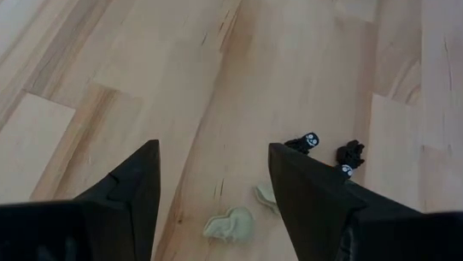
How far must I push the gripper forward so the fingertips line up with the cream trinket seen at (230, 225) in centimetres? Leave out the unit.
5

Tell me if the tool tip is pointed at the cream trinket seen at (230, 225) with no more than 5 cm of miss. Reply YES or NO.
NO

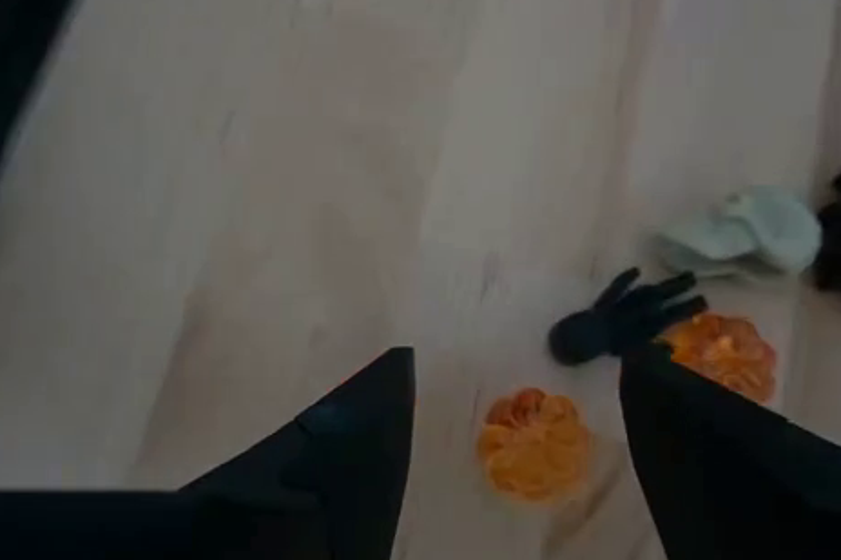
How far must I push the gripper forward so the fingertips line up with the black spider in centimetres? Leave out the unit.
2

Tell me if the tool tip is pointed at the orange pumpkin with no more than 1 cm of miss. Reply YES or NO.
NO

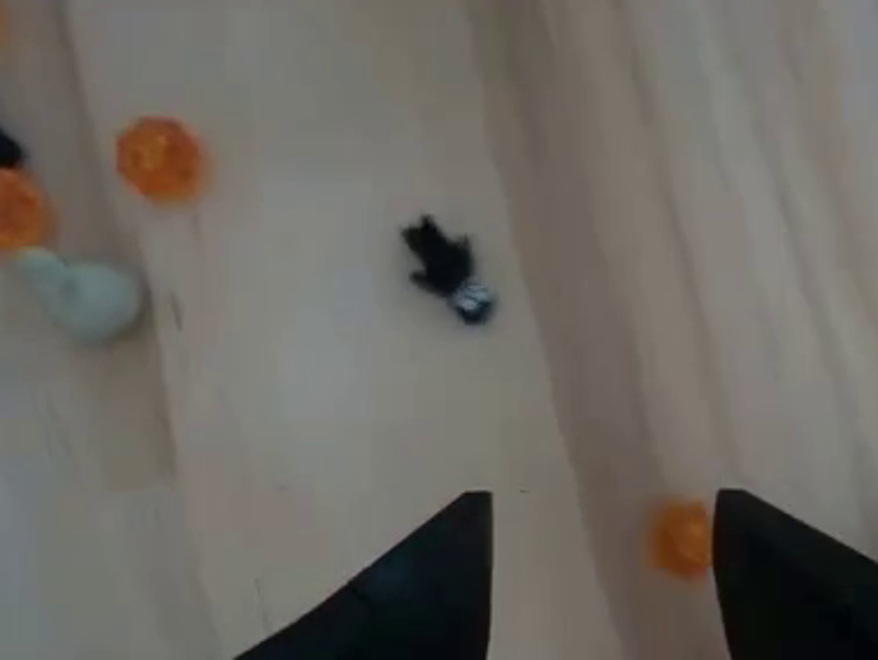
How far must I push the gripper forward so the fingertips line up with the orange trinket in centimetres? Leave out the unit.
11

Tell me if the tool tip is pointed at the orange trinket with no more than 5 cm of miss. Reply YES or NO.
NO

